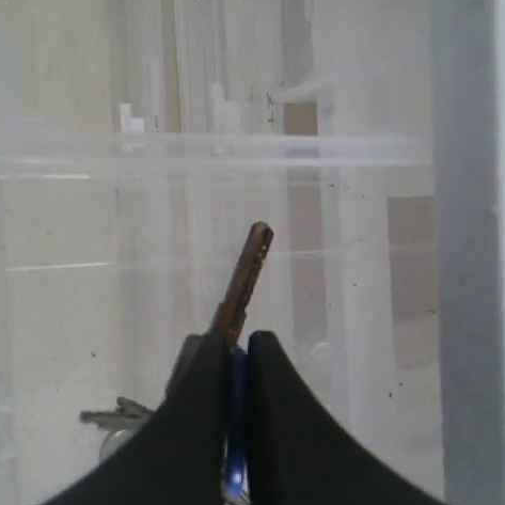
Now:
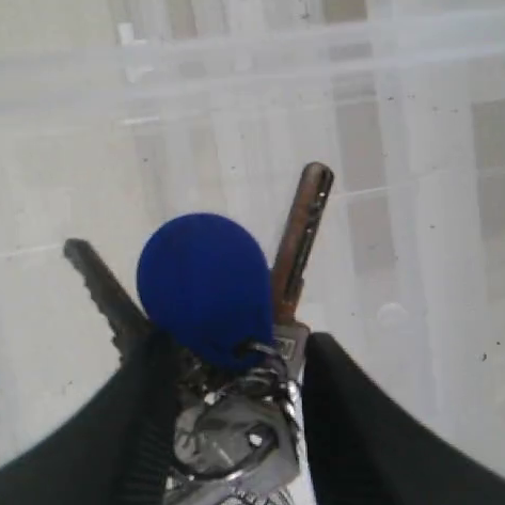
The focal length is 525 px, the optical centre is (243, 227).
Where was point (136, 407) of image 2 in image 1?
on the gripper
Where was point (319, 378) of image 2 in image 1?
on the gripper
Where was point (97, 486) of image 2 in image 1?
on the gripper
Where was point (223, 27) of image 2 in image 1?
[202, 126]
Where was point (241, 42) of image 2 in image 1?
[216, 139]
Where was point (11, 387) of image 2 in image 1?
out of view
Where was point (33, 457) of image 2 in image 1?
on the gripper
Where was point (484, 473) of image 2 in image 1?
on the gripper
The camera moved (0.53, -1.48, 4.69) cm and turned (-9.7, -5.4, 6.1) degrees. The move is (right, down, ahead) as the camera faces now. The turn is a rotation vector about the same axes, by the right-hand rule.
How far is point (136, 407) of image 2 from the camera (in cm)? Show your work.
In image 1: it moves with the camera, so can't triangulate
Estimated depth: about 8.6 cm
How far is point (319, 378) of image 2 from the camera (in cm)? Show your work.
In image 1: it moves with the camera, so can't triangulate
Estimated depth: about 9.9 cm
